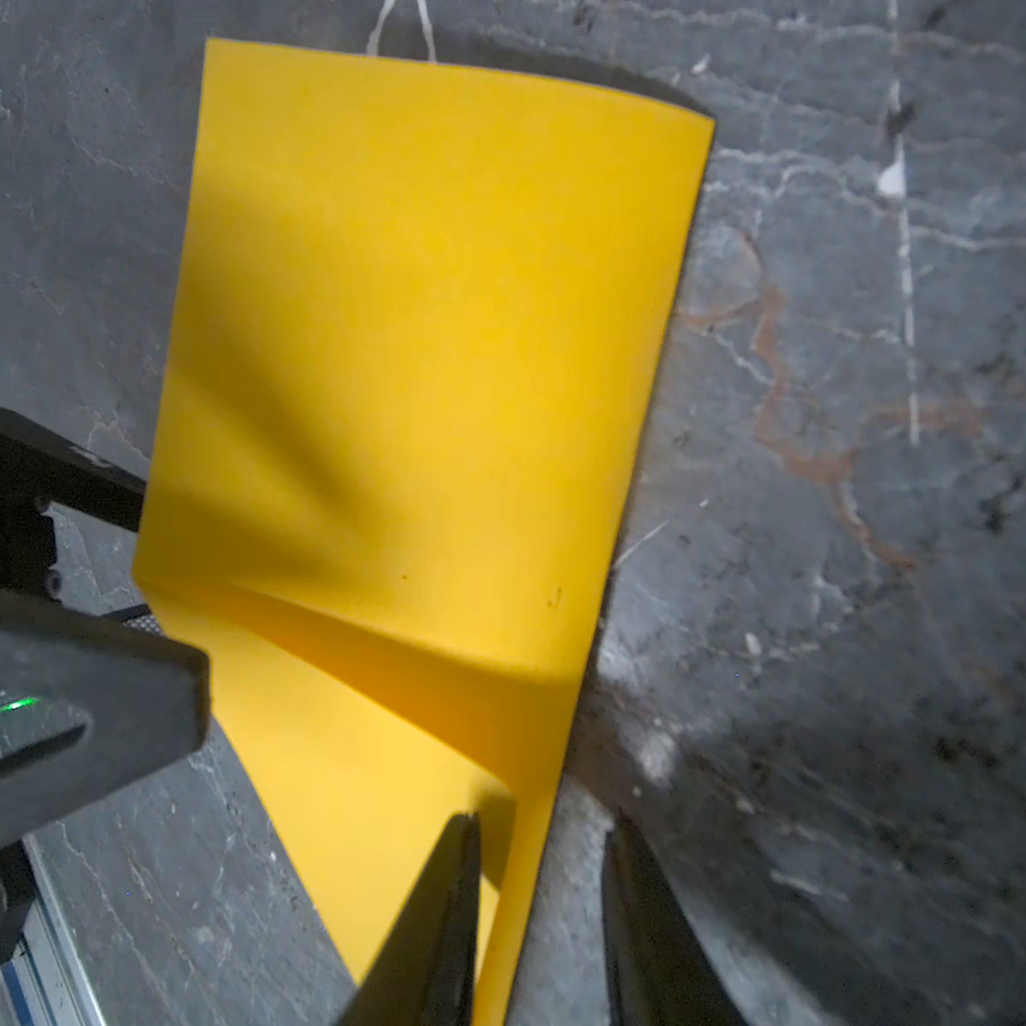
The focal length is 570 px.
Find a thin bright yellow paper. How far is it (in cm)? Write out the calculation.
Location: (442, 222)
Endpoints: (283, 841), (465, 68)
Apparent span = sqrt((465 - 283)^2 + (841 - 68)^2) = 794 px
Real span ≈ 15.8 cm
Distance from the camera = focal length * real span / apparent span = 570 * 15.8 / 794 = 11.3 cm
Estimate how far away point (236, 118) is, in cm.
11.8
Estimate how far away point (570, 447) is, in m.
0.104
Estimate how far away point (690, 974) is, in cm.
6.1
